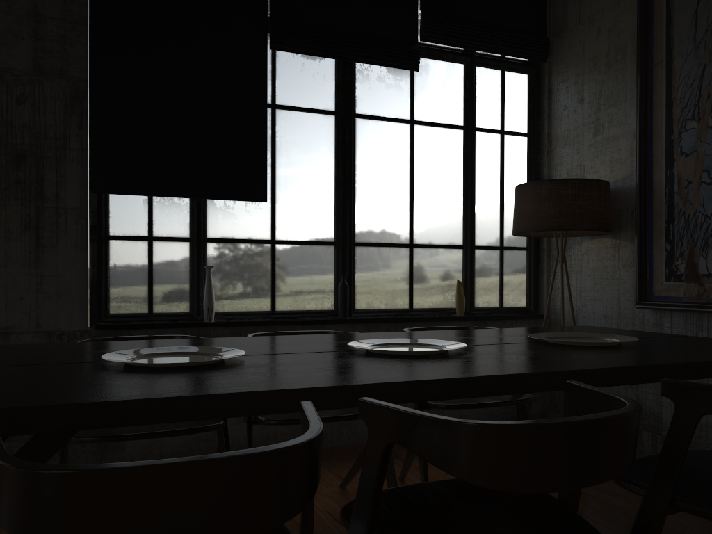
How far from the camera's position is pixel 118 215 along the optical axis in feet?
14.1

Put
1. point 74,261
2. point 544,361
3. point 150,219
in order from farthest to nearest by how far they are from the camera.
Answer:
point 150,219 → point 74,261 → point 544,361

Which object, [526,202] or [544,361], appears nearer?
[544,361]

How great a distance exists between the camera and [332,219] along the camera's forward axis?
4.90m

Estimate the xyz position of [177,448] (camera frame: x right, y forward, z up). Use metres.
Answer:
(-1.27, 4.37, -1.15)

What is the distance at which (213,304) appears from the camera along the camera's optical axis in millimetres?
4433

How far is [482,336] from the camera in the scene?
336 cm

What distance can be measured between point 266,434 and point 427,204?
2.30 meters

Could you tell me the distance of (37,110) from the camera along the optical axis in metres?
4.01

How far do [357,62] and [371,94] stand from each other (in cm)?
27

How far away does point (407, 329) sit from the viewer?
13.0 feet

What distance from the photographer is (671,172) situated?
14.2ft

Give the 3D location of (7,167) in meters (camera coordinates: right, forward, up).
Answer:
(-2.23, 3.95, 0.76)

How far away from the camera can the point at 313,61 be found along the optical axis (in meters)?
4.83

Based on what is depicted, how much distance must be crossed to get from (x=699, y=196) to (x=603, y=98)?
1.30m

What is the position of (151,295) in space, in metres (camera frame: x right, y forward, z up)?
(-1.46, 4.38, -0.06)

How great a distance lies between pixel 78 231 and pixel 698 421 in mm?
3730

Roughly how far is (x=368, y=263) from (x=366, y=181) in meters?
0.67

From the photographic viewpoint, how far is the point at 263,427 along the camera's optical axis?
461cm

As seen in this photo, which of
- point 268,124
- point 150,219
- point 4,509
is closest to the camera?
point 4,509

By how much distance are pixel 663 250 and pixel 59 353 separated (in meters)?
3.93

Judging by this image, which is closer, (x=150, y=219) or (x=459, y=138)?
(x=150, y=219)

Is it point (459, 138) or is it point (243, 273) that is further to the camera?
point (459, 138)
